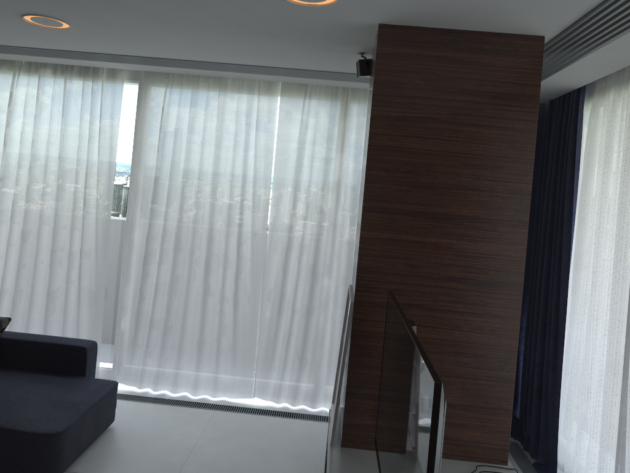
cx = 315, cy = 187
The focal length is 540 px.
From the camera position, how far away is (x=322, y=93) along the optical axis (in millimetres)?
4333

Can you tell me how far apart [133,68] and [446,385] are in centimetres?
324

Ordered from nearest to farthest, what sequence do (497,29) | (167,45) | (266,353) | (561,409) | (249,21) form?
(497,29)
(249,21)
(167,45)
(561,409)
(266,353)

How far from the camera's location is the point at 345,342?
2.61 metres

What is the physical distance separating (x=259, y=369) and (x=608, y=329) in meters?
2.52

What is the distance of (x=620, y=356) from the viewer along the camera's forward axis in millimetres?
3015

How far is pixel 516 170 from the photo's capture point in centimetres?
259

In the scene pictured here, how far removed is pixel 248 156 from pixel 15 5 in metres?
1.93

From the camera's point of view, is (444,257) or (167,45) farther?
(167,45)

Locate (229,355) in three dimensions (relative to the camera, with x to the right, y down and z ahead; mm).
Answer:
(-680, 1333, 4339)

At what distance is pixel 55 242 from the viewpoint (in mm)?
4421

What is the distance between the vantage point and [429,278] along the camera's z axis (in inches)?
102

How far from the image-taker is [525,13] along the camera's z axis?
232cm

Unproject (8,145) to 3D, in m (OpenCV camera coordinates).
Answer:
(-2.50, -0.35, 4.44)

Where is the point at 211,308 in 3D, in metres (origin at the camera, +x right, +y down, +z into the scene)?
(-0.83, 0.96, 4.35)

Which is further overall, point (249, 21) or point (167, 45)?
point (167, 45)

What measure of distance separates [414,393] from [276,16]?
1866mm

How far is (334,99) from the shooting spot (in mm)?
4293

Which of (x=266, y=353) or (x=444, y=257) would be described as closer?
(x=444, y=257)

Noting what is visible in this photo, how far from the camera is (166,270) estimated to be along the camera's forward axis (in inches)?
173

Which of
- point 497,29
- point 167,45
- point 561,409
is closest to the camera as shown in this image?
point 497,29

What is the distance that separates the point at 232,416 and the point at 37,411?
1.39m

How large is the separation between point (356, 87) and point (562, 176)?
1.62 meters
